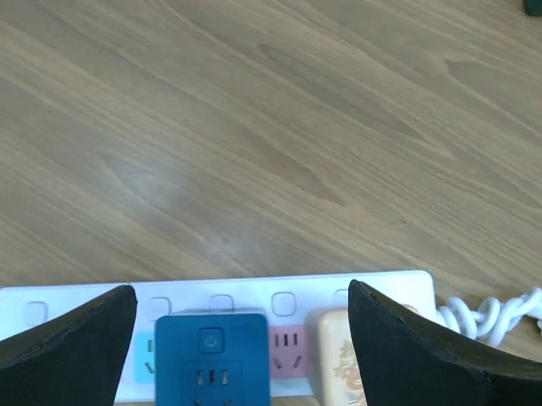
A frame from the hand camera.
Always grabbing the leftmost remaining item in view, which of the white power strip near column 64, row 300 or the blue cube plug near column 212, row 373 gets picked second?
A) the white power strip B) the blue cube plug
B
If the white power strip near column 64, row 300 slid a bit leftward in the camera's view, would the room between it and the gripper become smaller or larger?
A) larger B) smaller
A
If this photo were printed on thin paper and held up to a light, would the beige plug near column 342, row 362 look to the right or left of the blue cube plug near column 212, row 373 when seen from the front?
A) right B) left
A
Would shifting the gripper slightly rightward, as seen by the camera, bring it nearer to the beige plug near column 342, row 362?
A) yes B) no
A
